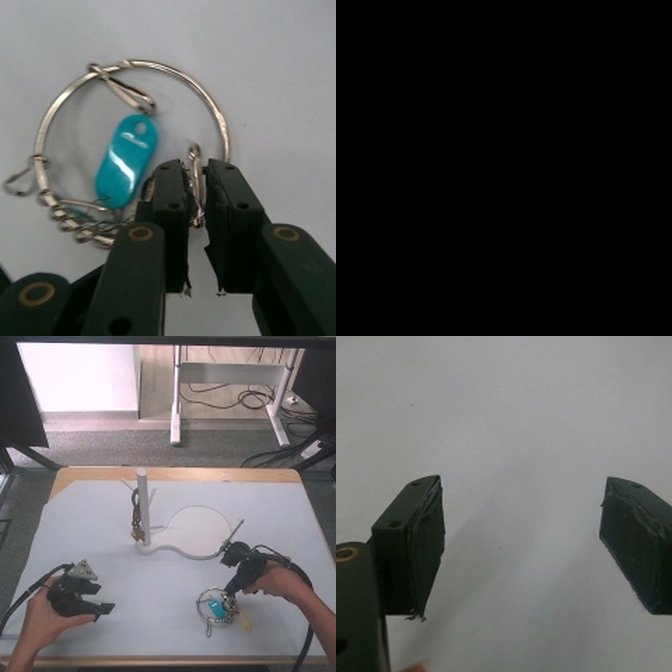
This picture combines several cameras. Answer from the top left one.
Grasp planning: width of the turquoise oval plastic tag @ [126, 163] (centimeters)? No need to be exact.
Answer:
I'd say 2 cm.
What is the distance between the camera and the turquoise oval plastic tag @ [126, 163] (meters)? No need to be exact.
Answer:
The depth is 0.15 m.
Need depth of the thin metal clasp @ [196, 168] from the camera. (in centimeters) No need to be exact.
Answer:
Somewhere near 14 cm.
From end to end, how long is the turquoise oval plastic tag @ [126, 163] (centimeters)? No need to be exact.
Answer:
Roughly 5 cm at its longest.
